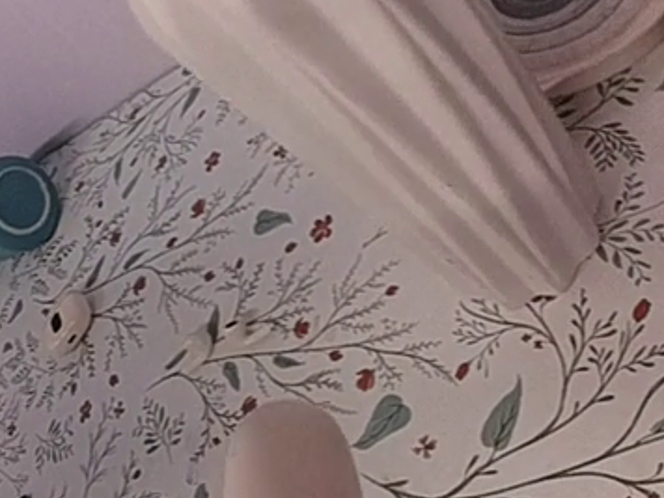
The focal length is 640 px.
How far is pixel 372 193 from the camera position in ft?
0.666

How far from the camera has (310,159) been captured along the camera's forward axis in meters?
0.192

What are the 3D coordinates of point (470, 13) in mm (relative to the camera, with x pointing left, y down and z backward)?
(-39, -65, -166)

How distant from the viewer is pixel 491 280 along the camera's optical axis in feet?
0.809

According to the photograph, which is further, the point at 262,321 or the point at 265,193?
the point at 265,193

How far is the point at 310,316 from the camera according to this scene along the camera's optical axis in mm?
348

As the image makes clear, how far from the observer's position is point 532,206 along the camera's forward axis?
8.55 inches

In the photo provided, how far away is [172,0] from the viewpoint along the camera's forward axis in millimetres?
138

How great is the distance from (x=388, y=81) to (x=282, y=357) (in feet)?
0.716

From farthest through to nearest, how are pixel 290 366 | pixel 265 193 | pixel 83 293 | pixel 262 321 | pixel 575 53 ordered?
pixel 83 293 > pixel 265 193 > pixel 262 321 > pixel 290 366 > pixel 575 53

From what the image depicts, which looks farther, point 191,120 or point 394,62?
point 191,120

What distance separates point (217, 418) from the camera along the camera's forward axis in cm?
35.8

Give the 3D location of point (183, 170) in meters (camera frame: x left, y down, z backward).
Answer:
(0.116, -0.062, -0.488)

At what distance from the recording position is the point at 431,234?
0.220 metres

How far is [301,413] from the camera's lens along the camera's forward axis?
4.04 inches

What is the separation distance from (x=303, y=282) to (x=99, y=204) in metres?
0.289

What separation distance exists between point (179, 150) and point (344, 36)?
0.385 metres

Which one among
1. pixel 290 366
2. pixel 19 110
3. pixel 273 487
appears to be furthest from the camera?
pixel 19 110

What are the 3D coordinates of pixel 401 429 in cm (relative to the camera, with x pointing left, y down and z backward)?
(-3.3, 8.3, -28.4)

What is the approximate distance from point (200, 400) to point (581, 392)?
22.7 cm

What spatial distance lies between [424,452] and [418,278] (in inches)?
3.39

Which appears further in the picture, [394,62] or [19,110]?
[19,110]

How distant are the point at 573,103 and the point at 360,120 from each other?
0.584 ft
